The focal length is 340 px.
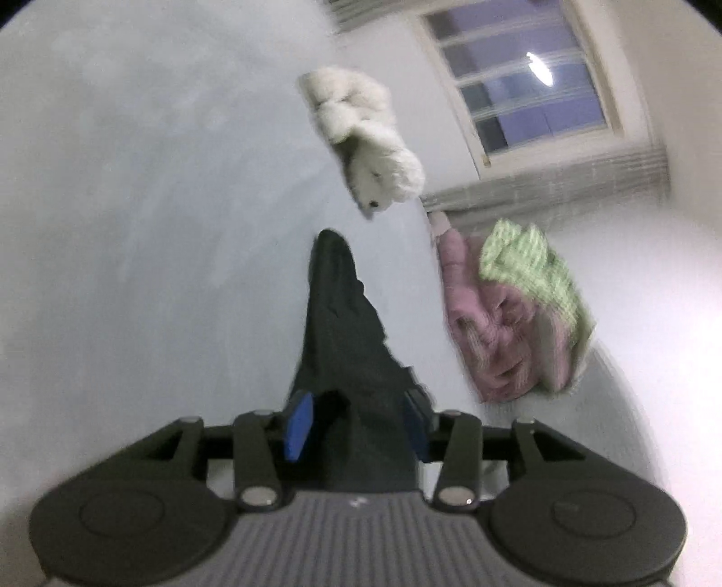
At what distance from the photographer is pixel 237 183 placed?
21.9 centimetres

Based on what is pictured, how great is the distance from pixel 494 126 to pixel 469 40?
0.69 metres

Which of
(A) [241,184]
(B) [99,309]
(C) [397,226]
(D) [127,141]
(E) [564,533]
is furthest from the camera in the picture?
(C) [397,226]

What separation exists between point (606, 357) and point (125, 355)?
1.70m

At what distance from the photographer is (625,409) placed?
100.0 centimetres

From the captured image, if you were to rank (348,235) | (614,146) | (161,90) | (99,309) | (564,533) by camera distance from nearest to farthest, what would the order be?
(564,533) < (99,309) < (161,90) < (348,235) < (614,146)

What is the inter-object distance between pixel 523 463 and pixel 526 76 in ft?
9.08

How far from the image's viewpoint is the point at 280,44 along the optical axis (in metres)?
0.38

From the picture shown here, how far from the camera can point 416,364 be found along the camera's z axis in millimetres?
548

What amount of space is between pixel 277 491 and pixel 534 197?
252.9 cm

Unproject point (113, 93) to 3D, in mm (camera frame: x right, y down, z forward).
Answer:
(-133, -123, 116)

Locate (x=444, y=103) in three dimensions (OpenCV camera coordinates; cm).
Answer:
(59.5, -148.9, 193.8)

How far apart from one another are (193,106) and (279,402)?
21.2 cm

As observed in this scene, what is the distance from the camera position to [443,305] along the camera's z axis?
1.06 metres

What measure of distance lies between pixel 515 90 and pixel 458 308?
2.04 meters

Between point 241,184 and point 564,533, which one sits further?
point 241,184

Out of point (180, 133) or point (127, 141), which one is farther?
point (180, 133)

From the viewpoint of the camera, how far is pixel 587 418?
1039 mm

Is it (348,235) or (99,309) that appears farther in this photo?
(348,235)

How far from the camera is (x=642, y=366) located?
1149 millimetres

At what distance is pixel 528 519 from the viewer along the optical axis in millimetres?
52

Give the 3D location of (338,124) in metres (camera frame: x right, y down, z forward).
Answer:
(-0.027, -0.274, 0.421)

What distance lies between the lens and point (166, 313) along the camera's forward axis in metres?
0.14
